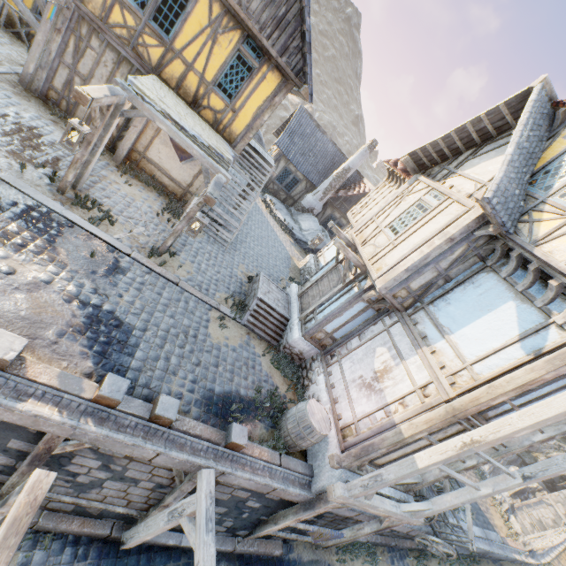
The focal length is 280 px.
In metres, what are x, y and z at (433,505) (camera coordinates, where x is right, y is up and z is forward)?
(3.87, -5.71, 7.27)

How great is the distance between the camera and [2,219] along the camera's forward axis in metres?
5.65

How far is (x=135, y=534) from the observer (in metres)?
5.88

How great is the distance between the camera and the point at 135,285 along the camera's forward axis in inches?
277

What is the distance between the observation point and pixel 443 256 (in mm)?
7109

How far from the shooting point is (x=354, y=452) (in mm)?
6691

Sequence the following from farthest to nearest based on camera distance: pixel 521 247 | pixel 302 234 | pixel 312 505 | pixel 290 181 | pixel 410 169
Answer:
pixel 290 181 > pixel 302 234 > pixel 410 169 > pixel 312 505 > pixel 521 247

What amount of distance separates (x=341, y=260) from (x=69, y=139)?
322 inches

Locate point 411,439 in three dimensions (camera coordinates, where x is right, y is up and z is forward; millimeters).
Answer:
(2769, -3359, 6090)

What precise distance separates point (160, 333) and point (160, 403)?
6.24ft

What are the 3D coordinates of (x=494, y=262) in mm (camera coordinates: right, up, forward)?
(5125, 503, 6848)

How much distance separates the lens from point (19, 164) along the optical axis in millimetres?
6809

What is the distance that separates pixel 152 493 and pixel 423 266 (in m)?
8.14

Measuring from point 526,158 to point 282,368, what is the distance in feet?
27.4

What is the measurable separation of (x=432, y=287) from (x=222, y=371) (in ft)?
19.8

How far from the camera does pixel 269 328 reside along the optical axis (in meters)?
9.68

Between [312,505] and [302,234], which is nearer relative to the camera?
[312,505]

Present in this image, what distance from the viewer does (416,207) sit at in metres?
8.71

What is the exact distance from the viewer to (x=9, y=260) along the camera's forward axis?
526 centimetres

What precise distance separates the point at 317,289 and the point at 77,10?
35.4 feet

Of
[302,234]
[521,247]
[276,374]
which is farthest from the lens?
[302,234]

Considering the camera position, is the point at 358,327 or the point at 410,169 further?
the point at 410,169

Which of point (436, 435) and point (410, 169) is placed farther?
point (410, 169)
